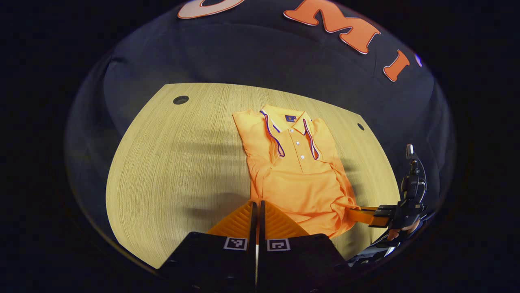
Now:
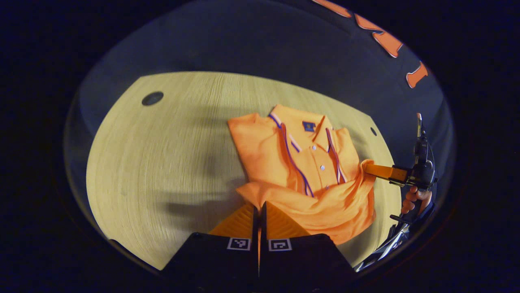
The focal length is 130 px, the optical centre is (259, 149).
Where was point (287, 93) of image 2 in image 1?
[276, 97]
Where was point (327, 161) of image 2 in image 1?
[302, 140]
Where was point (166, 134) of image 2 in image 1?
[193, 120]
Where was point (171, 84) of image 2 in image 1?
[192, 91]
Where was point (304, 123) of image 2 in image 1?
[286, 116]
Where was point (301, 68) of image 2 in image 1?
[286, 77]
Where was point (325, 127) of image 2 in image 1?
[302, 118]
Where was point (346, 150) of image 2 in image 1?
[321, 134]
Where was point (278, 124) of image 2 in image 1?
[265, 115]
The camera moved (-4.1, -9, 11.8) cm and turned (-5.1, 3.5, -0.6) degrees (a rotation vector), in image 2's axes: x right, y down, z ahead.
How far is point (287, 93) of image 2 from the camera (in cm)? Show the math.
Match in image 1: (276, 97)
Lens distortion: too large to triangulate
Depth by eye ≈ 34.8 cm
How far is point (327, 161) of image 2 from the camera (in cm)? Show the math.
Match in image 1: (302, 140)
Lens distortion: too large to triangulate
Depth by eye ≈ 25.2 cm
